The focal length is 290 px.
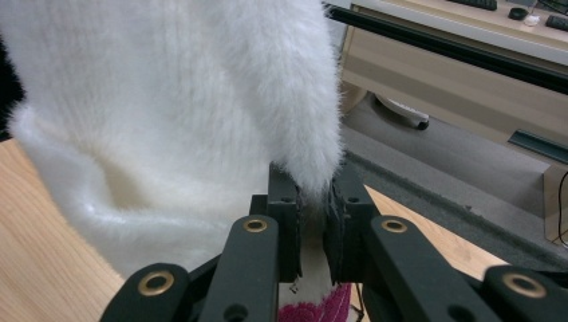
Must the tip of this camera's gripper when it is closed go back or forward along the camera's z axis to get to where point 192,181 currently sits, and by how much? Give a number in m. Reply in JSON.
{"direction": "forward", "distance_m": 0.036}

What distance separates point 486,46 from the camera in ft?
3.51

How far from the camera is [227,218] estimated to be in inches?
5.28

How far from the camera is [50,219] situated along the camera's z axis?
39.3 centimetres

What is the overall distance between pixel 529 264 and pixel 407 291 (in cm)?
150.3

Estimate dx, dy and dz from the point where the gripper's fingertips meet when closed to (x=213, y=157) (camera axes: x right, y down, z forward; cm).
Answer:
(-4.1, -1.0, 2.1)

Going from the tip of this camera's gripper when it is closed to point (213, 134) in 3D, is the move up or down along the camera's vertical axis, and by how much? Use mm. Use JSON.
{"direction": "up", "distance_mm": 20}

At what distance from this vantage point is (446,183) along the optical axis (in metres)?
1.45

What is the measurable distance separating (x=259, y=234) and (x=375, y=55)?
4.743ft

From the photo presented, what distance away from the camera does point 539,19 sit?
1093mm

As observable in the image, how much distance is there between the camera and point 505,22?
1.08 metres

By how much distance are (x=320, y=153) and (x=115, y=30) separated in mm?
99

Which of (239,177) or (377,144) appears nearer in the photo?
(239,177)

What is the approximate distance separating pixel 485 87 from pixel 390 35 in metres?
0.51

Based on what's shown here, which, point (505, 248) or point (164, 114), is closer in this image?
point (164, 114)

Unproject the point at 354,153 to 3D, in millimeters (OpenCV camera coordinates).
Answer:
(383, -43, 1557)

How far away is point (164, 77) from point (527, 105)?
1384mm

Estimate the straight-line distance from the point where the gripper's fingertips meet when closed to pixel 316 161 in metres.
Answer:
0.02

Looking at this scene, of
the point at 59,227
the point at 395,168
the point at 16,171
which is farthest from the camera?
the point at 395,168

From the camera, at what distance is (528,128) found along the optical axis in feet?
3.67

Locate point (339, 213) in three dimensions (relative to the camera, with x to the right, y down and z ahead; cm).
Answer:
(1.6, 1.5, 8.3)

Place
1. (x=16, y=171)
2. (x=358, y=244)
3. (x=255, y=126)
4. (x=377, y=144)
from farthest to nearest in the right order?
(x=377, y=144) > (x=16, y=171) > (x=255, y=126) > (x=358, y=244)

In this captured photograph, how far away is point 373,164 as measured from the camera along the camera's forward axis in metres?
1.51

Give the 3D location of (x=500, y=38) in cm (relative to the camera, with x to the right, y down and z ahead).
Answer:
(77.6, -44.0, 102.8)

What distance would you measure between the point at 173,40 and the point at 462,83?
4.473ft

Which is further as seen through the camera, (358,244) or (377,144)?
(377,144)

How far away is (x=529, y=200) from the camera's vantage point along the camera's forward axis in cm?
142.3
